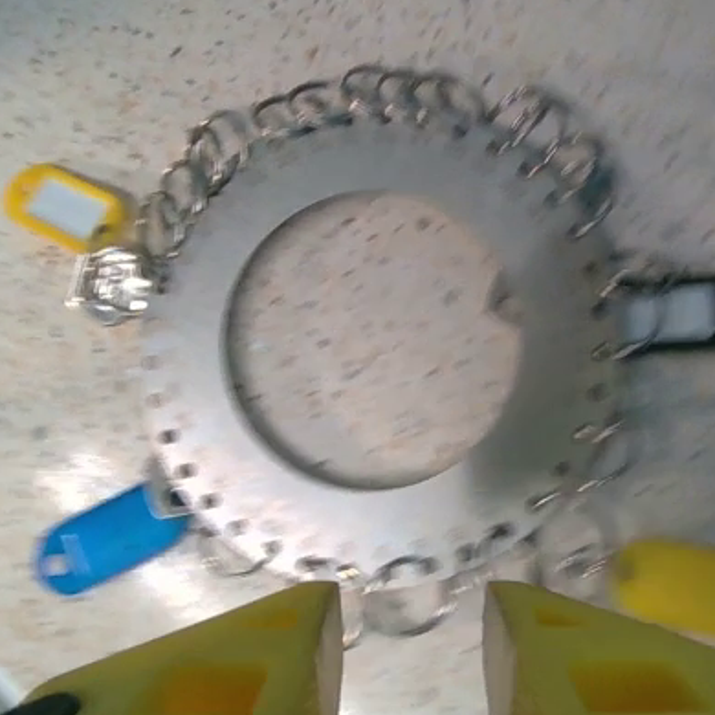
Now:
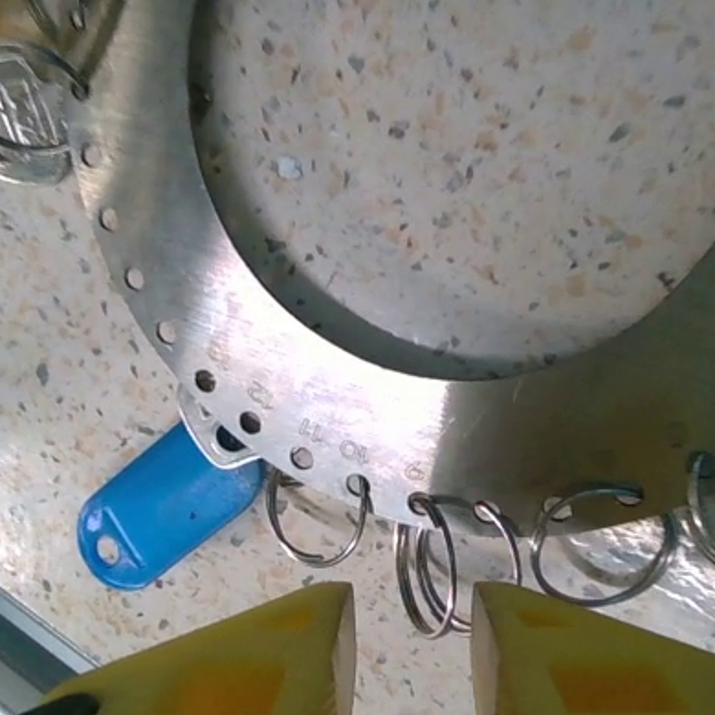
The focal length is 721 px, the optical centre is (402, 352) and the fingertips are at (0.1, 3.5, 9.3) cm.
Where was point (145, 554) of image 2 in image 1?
[86, 567]
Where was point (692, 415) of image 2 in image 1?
[464, 523]
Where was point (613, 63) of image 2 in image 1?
[435, 339]
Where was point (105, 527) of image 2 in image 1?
[57, 547]
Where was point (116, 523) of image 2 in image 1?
[70, 541]
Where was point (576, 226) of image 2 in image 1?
[405, 411]
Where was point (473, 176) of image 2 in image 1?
[358, 375]
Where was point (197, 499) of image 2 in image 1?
[137, 536]
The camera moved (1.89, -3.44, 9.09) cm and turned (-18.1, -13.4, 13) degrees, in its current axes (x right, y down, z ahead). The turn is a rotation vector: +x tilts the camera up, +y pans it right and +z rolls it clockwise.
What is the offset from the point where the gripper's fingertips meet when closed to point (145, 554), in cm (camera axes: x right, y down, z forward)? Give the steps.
Match in image 1: (86, 567)
Lens distortion: small
Without the rotation = (86, 567) rotated by (18.1, 13.4, -13) degrees = (307, 368)
Parallax in y = 368 - 554 = -186 px
Pixels from centre = 368 - 352 = 16 px
Depth = (focal length * move down - pixels from centre * move ahead) / parallax = (721 * (-3.44) - 16 * 9.09) / (-186) = (-2480.24 - 145.44) / (-186) = -2625.68 / (-186) = 14.1 cm
Right of the camera = (x - centre x) * depth / focal length = (145 - 402) * 14.1 / 721 = -5.0 cm
Down from the camera = (y - centre y) * depth / focal length = (554 - 352) * 14.1 / 721 = 4.0 cm
From the fingertips = (right, down, depth) - fingertips = (-5.0, 4.0, 14.1) - (0.1, 3.5, 9.3) = (-5.1, 0.5, 4.8) cm
Between the fingers? no
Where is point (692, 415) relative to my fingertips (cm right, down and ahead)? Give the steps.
Match in image 1: (464, 523)
Lens distortion: small
Without the rotation = (464, 523) rotated by (18.1, 13.4, -13) degrees = (650, 257)
Parallax in y = 257 - 415 = -158 px
Pixels from centre = 257 - 352 = -95 px
Depth = (focal length * move down - pixels from centre * move ahead) / parallax = (721 * (-3.44) - (-95) * 9.09) / (-158) = (-2480.24 - (-863.55)) / (-158) = -1616.69 / (-158) = 10.2 cm
Right of the camera = (x - centre x) * depth / focal length = (692 - 402) * 10.2 / 721 = 4.1 cm
Down from the camera = (y - centre y) * depth / focal length = (415 - 352) * 10.2 / 721 = 0.9 cm
From the fingertips = (right, down, depth) - fingertips = (4.1, 0.9, 10.2) - (0.1, 3.5, 9.3) = (4.0, -2.6, 0.9) cm
Between the fingers? no
